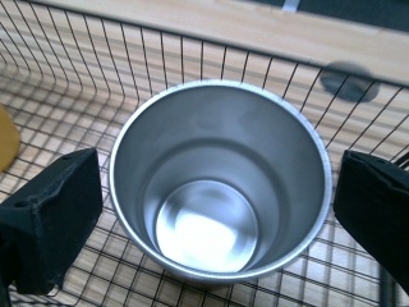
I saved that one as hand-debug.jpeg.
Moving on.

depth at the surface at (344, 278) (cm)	16.1
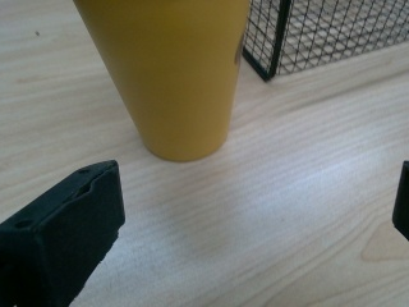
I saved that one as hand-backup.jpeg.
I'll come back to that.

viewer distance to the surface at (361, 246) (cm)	14.3
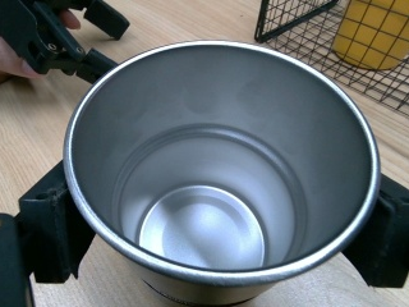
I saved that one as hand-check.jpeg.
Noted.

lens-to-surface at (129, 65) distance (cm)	8.4
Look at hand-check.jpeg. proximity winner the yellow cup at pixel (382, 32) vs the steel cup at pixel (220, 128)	steel cup
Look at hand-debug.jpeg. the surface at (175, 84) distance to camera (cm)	23.6
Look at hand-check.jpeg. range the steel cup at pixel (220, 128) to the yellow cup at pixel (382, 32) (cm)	17.5
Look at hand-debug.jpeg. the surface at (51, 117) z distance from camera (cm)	21.5
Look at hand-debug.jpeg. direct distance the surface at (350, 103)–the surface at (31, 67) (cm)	27.8
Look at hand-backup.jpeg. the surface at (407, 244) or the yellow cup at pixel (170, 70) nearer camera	yellow cup at pixel (170, 70)
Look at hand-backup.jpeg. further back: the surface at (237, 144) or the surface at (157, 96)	surface at (237, 144)
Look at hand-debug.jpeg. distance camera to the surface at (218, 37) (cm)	26.9
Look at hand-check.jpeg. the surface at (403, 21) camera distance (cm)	21.7
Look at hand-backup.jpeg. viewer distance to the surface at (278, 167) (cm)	17.6
